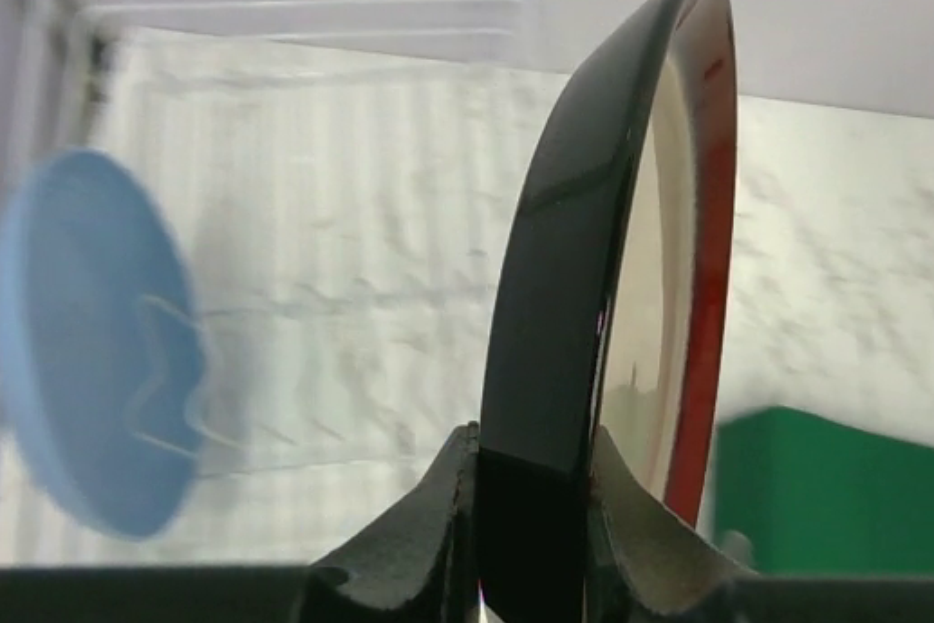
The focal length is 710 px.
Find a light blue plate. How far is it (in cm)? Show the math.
Location: (100, 365)
Edge pixels: (57, 157), (133, 536)
Size in the image = √((133 - 57)² + (536 - 157)²) = 387 px
Physical size ≈ 18.1 cm
Depth = focal length × physical size / size in the image = 710 × 18.1 / 387 = 33.2 cm
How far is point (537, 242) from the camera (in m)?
0.114
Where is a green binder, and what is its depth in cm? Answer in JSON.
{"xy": [826, 497], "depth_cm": 41.2}
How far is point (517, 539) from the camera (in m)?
0.110
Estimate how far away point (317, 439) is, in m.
0.464
